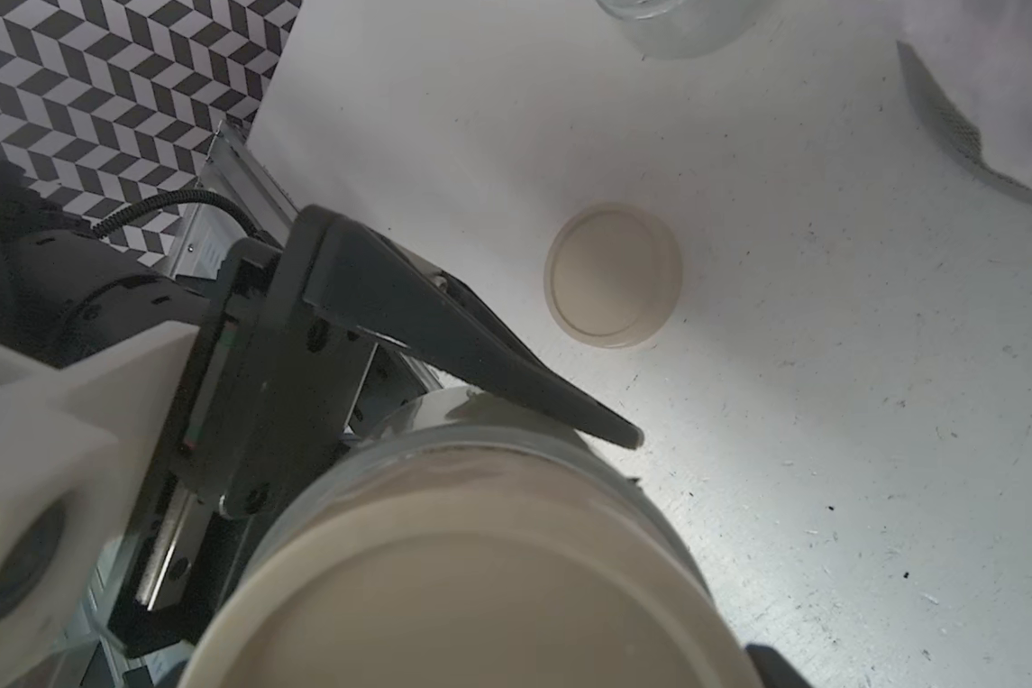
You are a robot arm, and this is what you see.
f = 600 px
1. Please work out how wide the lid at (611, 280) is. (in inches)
It measures about 3.1 in.
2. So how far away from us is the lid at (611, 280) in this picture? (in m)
The depth is 0.356 m.
